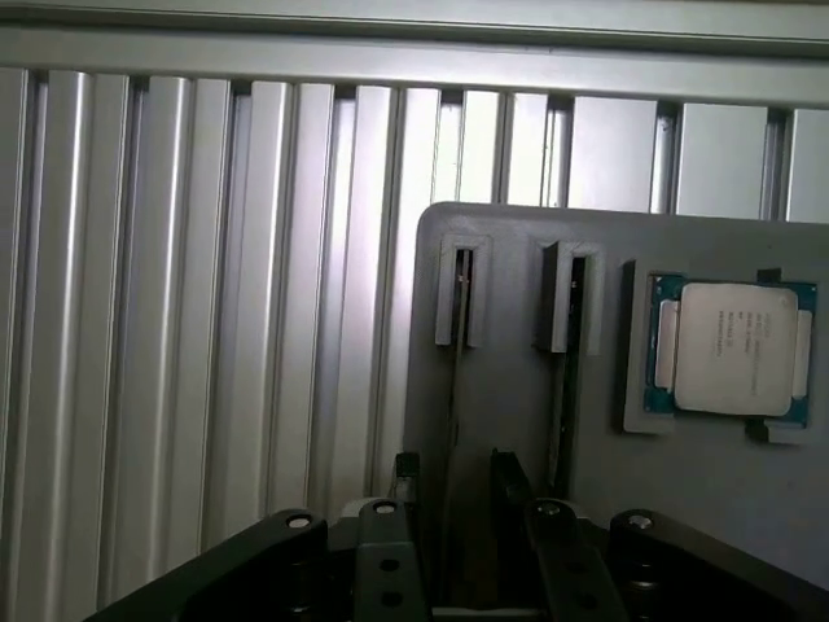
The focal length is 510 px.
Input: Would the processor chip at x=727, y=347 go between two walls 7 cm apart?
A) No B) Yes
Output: B) Yes
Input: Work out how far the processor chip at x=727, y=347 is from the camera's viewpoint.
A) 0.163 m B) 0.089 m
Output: A) 0.163 m
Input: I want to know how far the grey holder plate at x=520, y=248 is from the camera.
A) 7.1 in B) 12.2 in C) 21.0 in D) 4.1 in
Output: A) 7.1 in
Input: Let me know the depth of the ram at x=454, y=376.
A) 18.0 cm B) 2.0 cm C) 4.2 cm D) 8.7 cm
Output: A) 18.0 cm
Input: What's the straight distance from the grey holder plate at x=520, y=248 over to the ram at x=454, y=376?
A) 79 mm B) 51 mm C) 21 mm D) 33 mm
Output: B) 51 mm
